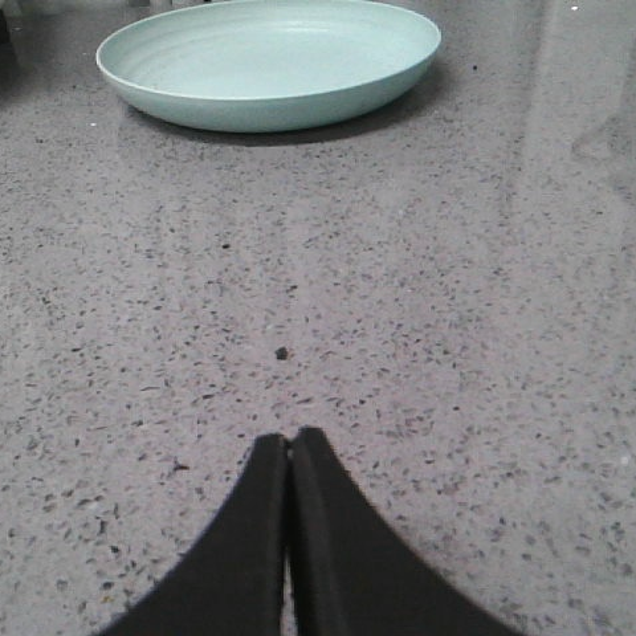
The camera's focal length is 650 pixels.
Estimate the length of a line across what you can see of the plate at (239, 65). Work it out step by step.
Actual span: about 18.4 cm
Opposite edges: (100, 66), (427, 66)
Apparent span = 427 - 100 = 327 px
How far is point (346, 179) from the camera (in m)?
0.298
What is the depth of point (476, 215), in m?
0.266
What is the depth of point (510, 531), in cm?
15.1
